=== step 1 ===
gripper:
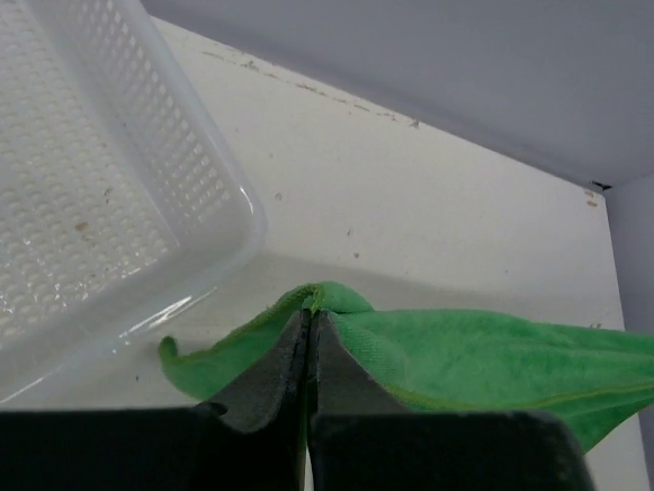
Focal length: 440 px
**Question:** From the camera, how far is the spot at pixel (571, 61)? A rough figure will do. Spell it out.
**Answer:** forty-nine centimetres

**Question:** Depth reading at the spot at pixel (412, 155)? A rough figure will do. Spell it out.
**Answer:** fifty-seven centimetres

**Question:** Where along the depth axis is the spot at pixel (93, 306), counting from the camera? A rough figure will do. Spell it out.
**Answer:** thirty-six centimetres

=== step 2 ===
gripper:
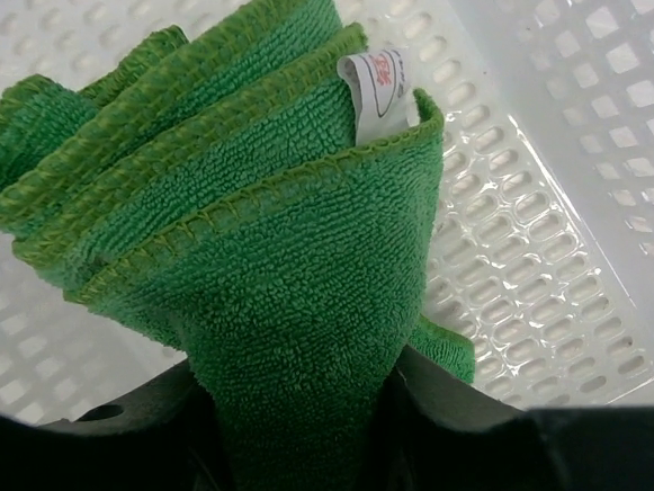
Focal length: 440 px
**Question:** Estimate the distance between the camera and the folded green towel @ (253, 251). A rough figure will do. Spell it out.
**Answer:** eight centimetres

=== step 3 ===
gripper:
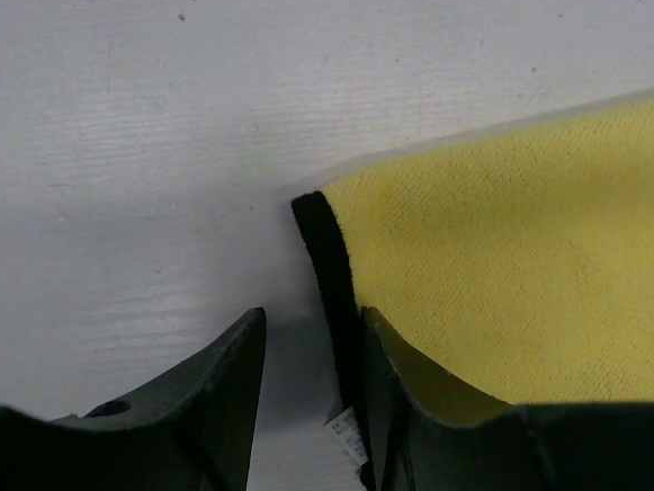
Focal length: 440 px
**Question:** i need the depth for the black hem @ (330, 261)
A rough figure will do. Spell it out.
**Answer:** fifteen centimetres

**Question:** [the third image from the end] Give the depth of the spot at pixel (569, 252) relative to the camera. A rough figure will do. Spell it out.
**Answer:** sixty-nine centimetres

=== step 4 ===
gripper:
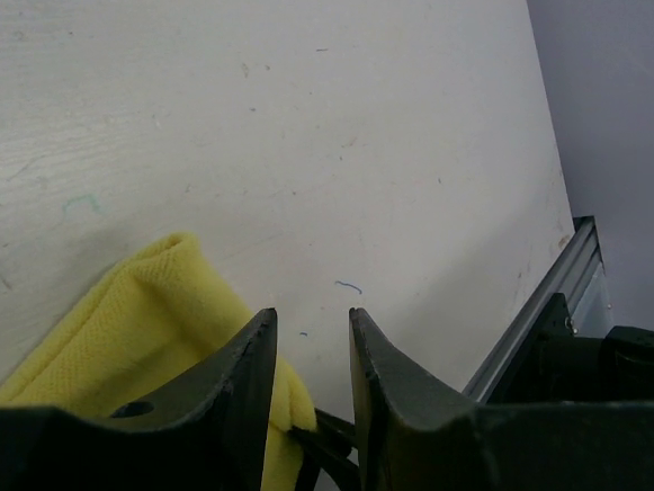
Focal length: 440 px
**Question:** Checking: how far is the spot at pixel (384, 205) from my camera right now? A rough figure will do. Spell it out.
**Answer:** thirty centimetres

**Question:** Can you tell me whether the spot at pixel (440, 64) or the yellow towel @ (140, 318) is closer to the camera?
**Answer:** the yellow towel @ (140, 318)

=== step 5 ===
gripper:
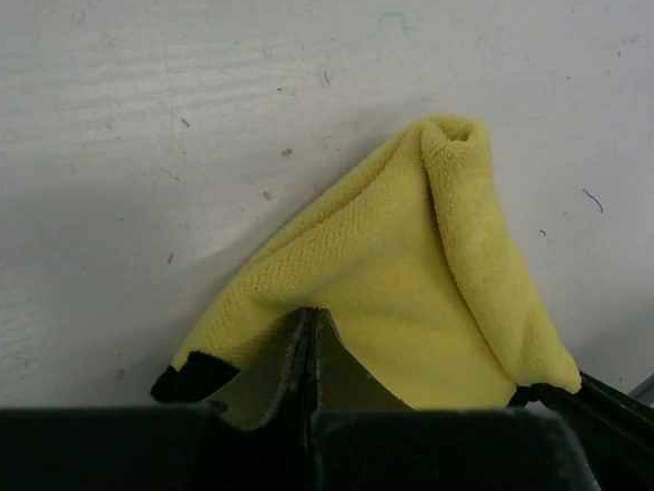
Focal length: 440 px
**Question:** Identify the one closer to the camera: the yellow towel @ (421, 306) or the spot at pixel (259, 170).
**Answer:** the spot at pixel (259, 170)

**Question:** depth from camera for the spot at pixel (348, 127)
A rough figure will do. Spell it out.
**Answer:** fifteen centimetres

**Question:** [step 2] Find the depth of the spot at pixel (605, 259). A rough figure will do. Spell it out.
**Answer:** sixteen centimetres

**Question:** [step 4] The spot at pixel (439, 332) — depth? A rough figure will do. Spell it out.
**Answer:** thirty-three centimetres

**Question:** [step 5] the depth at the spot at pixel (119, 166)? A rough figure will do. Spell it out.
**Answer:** twelve centimetres

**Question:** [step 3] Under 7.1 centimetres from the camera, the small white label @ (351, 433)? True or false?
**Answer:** false

